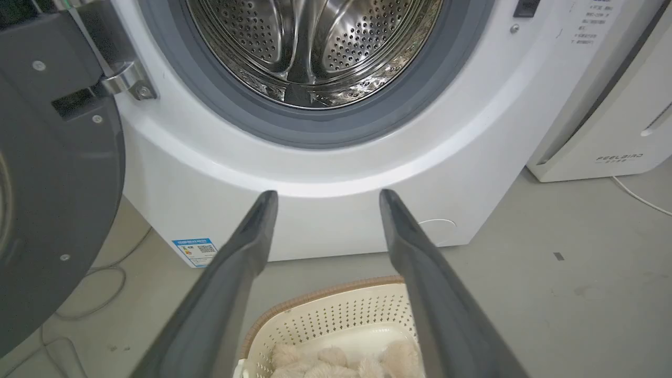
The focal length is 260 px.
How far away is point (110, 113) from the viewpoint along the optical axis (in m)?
0.248

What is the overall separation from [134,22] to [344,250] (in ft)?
1.587

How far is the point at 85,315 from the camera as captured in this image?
0.519 m

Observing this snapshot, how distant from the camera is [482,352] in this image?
4.9cm

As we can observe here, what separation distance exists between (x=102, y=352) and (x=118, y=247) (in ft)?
0.812

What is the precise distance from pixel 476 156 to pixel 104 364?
746 mm

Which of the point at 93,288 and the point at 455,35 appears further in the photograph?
the point at 93,288

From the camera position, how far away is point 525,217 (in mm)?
668

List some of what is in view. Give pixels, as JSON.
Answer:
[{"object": "toy", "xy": [336, 359]}]

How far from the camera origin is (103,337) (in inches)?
19.26

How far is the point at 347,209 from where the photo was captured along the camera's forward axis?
439mm

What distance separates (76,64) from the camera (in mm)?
209

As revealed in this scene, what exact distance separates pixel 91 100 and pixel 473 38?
39.0 centimetres

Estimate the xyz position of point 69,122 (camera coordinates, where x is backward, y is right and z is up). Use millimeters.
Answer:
(-220, -235, 54)

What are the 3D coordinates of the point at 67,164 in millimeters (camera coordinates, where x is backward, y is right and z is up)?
(-232, -249, 17)

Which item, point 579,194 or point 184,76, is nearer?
point 184,76

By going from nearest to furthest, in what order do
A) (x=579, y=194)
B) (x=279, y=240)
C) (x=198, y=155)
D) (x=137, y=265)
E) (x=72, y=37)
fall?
(x=72, y=37), (x=198, y=155), (x=279, y=240), (x=137, y=265), (x=579, y=194)

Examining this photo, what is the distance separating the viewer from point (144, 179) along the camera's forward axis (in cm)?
35.7
